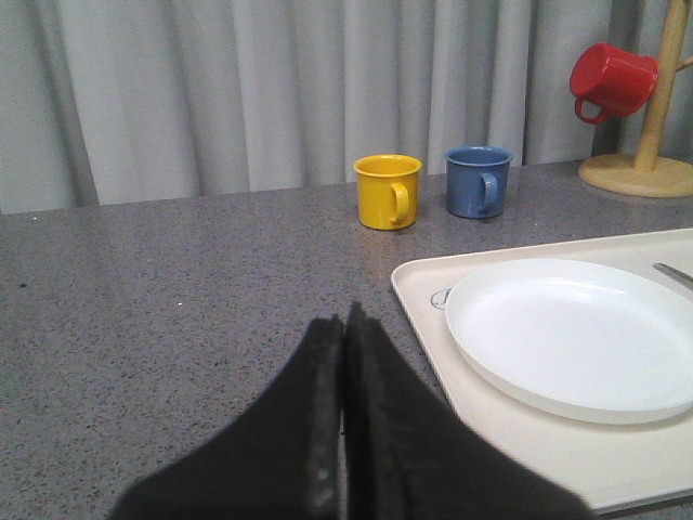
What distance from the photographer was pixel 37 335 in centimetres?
43.1

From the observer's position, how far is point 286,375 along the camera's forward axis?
0.088 m

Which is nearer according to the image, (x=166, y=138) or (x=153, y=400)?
(x=153, y=400)

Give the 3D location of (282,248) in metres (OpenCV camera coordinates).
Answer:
(-0.069, 0.013, 0.561)

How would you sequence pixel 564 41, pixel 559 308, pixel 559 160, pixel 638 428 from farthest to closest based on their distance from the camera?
pixel 559 160, pixel 564 41, pixel 559 308, pixel 638 428

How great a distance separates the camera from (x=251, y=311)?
44.9 centimetres

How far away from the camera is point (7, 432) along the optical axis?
13.14 inches

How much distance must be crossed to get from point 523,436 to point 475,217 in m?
0.330

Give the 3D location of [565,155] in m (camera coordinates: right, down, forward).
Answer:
(0.326, -0.120, 0.797)

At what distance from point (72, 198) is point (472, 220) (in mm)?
514

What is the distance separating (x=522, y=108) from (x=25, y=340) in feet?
2.156

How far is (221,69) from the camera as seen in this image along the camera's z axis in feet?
2.240

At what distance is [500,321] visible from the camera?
0.417m

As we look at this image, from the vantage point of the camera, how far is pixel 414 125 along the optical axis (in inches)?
29.69

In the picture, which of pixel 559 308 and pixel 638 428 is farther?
pixel 559 308

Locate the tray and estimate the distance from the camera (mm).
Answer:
(509,434), 315 mm

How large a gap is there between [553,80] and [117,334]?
0.647 meters

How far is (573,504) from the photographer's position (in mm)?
55
